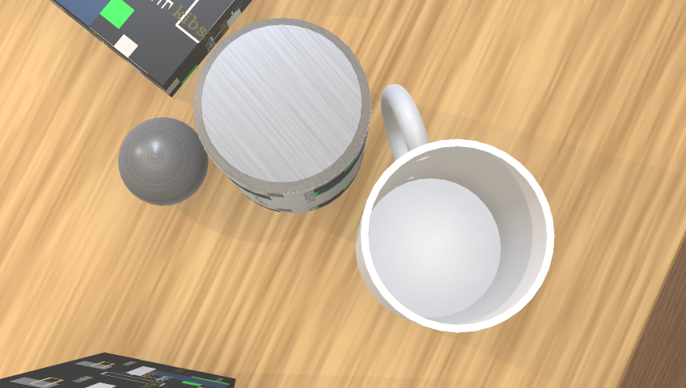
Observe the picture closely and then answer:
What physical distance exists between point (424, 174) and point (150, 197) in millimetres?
135

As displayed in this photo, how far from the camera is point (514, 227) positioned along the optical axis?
0.455 metres

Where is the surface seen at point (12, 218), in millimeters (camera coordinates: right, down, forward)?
(-172, 13, 502)

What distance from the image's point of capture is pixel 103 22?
48.6cm

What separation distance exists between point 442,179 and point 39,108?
0.705 feet

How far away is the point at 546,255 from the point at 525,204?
0.114ft

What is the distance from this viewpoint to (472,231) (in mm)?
498

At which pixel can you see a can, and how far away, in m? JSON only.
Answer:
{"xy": [284, 113], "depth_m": 0.397}

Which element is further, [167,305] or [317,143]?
[167,305]

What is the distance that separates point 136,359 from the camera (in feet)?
1.611

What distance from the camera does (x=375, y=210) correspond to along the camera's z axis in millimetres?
499

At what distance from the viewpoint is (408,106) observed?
410 millimetres

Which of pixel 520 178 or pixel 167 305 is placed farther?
pixel 167 305

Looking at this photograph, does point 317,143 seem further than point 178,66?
No

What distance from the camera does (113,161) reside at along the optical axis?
50.5 centimetres

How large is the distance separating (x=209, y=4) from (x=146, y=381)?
0.192 metres

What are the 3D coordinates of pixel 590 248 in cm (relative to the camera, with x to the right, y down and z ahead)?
(12.9, 2.8, 50.2)

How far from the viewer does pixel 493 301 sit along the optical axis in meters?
0.446
